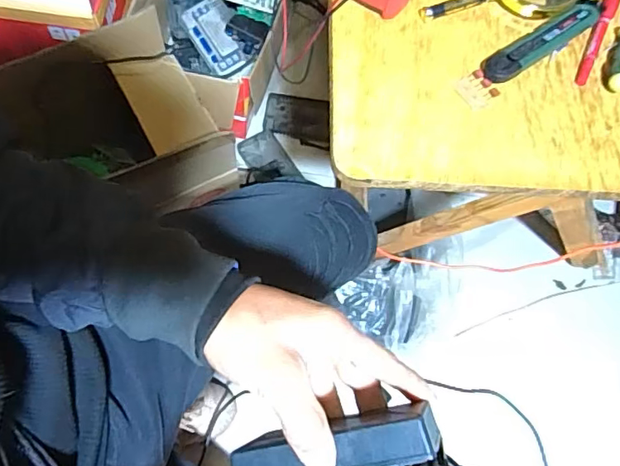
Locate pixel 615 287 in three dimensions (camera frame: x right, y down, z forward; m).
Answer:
(0.584, 0.103, 1.041)

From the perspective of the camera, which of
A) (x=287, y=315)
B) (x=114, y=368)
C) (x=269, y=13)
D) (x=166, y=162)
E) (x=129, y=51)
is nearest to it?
(x=287, y=315)

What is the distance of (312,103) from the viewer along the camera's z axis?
1121 millimetres

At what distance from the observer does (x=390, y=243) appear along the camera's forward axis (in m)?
0.88

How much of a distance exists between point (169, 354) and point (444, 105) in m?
0.35

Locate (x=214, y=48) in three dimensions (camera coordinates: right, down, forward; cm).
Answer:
(-18.3, -35.1, 97.3)

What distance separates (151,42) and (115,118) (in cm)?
12.0

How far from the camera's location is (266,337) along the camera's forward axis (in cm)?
30.1

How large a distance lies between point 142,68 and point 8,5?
289 millimetres

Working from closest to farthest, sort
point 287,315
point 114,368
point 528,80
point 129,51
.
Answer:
point 287,315
point 114,368
point 528,80
point 129,51

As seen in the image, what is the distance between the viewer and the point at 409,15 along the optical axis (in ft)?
1.78

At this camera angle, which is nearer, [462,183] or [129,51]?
[462,183]

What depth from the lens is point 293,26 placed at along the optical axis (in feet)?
4.10

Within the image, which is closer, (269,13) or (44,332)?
(44,332)

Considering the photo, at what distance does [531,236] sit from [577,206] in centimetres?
29.8

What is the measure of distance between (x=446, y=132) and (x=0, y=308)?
41.1 cm

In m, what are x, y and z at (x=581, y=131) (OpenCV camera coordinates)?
(0.257, -0.097, 0.510)

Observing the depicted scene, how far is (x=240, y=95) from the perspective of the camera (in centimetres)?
97.2

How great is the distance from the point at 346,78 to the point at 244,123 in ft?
1.91

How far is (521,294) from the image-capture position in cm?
103.6

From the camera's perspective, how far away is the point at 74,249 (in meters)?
0.31

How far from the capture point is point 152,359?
484mm

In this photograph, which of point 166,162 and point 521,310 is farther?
point 521,310
